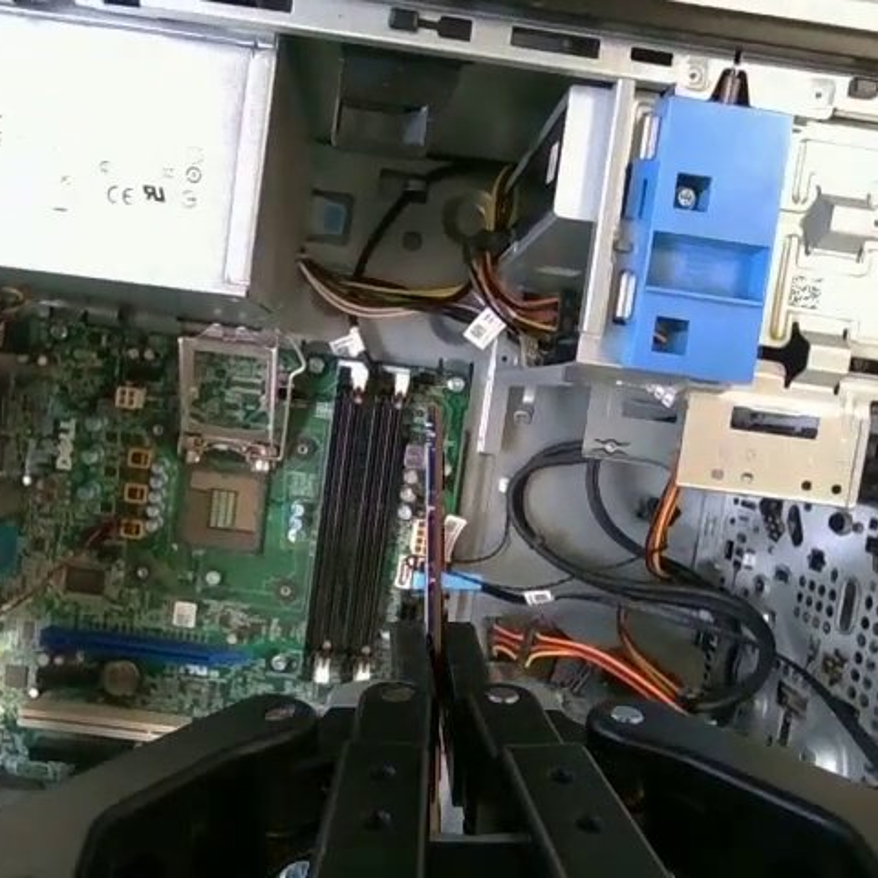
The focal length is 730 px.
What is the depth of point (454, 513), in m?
0.384
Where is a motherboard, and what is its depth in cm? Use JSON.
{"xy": [209, 540], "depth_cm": 37.3}
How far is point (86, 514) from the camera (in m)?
0.373
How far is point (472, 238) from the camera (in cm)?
30.8
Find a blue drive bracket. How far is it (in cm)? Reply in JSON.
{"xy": [701, 200], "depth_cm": 21.9}
